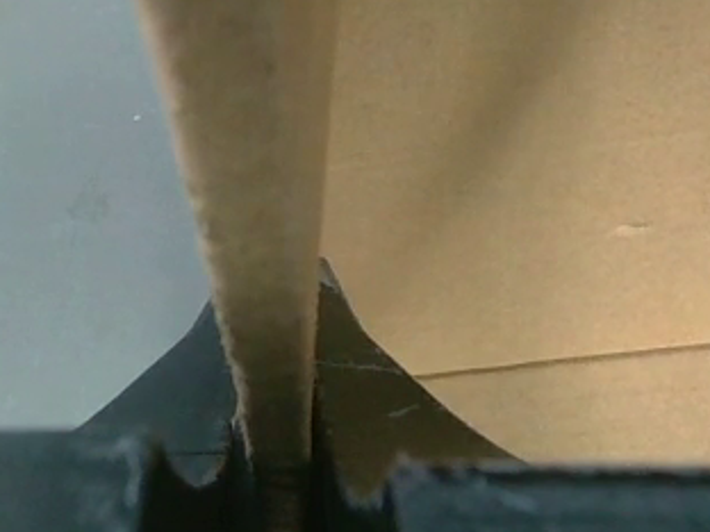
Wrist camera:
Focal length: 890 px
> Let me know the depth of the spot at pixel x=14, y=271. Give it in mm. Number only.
219
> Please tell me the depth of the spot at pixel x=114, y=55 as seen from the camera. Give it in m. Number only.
0.231
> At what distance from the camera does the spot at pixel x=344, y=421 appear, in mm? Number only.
83
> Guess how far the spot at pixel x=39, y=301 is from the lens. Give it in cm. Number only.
21.8
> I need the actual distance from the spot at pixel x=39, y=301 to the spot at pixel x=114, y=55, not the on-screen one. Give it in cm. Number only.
6.8
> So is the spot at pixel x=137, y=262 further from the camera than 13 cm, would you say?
yes
